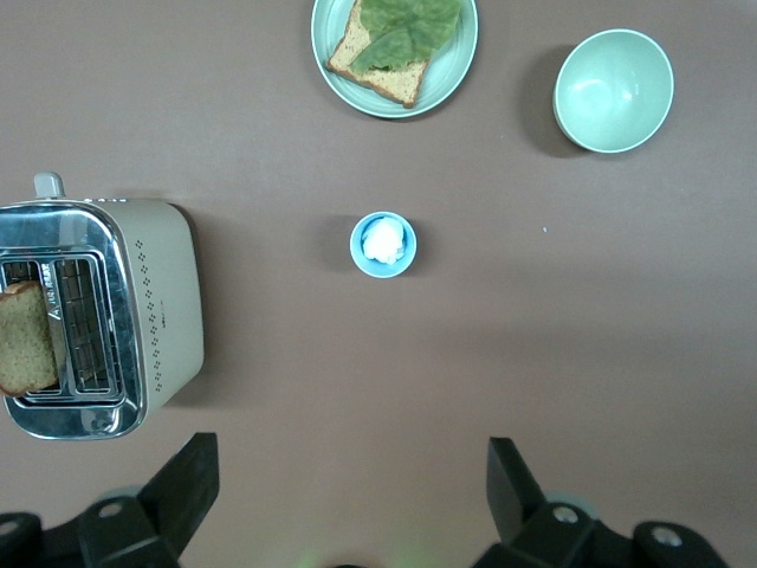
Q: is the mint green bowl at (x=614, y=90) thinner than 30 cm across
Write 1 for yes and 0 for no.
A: 1
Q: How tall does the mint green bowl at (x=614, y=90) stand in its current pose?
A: 4.9 cm
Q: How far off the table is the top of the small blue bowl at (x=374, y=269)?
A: 5.1 cm
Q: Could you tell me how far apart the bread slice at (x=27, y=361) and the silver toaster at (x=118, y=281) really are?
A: 11.1 cm
